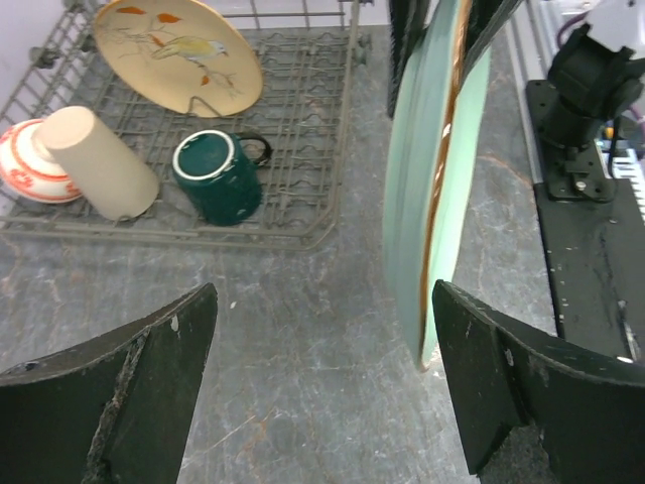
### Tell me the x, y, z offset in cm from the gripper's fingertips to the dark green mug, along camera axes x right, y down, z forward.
(-11.8, -8.5, 27.7)

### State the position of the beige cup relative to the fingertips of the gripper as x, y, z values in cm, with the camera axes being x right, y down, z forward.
(-25.5, -10.8, 28.4)

